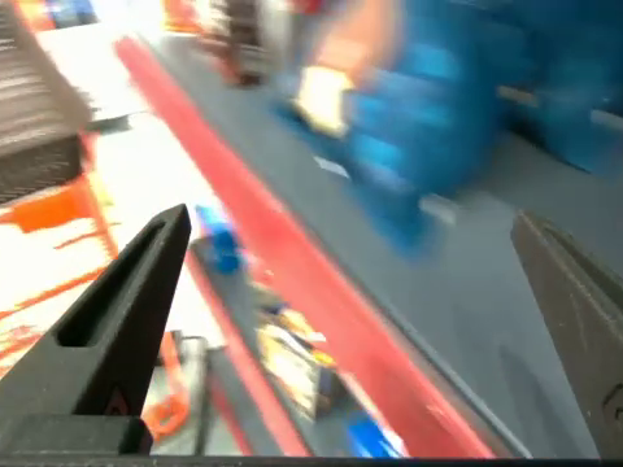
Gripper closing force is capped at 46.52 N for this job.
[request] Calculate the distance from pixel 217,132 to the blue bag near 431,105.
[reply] I get 0.193 m.
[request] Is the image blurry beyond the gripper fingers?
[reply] Yes, everything past the fingers is blurred.
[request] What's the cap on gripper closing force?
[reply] 46.52 N
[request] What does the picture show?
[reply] A wrist-camera view between two dark gripper fingers, with a blurred grey surface, a long red strip, blue shapes at the top right and orange items on the left.
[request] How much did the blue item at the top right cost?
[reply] Can't tell the price from a photo.
